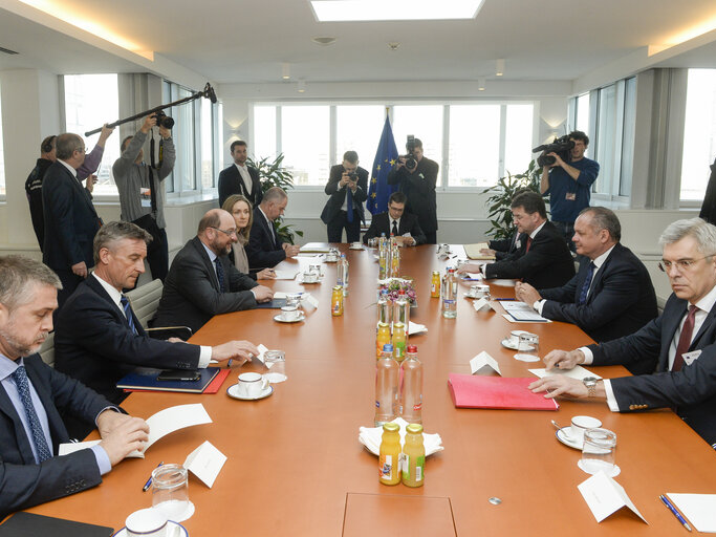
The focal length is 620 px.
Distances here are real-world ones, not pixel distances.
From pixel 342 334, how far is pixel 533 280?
2074 mm

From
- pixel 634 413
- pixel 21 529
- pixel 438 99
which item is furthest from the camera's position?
pixel 438 99

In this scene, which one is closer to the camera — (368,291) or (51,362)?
(51,362)

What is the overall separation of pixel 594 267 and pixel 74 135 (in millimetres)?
3825

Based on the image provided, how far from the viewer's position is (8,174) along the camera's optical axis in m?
6.67

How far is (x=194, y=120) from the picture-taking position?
9.15 m

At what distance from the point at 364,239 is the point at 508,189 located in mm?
3216

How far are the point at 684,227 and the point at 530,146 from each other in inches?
324

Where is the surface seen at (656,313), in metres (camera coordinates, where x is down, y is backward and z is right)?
(0.23, -3.26, 1.57)

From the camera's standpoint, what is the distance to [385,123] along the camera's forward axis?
30.5 feet

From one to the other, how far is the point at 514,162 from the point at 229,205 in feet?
22.4

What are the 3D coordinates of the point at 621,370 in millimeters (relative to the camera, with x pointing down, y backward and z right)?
(409, -2481, 1054)

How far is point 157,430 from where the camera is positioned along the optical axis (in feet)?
5.78

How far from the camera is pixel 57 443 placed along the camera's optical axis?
191 cm

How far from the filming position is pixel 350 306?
3.55 m

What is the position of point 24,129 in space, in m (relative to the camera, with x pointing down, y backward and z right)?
(-1.47, -6.59, -3.53)

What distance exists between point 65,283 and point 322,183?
6.24 m

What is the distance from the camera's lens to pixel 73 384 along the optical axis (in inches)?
80.2

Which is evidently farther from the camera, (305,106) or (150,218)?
(305,106)

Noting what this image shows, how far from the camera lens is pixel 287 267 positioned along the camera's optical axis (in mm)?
5046

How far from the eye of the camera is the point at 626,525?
137 centimetres

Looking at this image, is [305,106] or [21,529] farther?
[305,106]

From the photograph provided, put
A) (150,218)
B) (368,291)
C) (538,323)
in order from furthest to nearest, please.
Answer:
(150,218) → (368,291) → (538,323)
